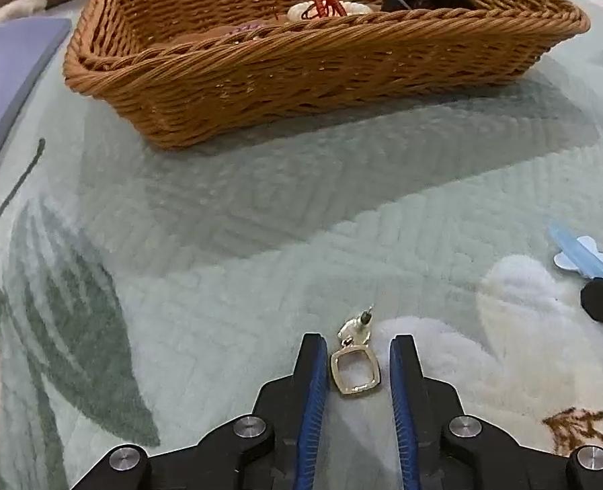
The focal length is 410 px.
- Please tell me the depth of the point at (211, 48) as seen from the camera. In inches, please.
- About 5.4 in
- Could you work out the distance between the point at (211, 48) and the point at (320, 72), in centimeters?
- About 5.7 cm
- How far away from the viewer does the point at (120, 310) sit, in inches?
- About 5.6 in
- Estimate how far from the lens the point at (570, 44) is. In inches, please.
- About 11.7 in
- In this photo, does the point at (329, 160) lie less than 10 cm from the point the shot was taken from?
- No
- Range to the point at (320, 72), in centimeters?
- About 17.6 cm
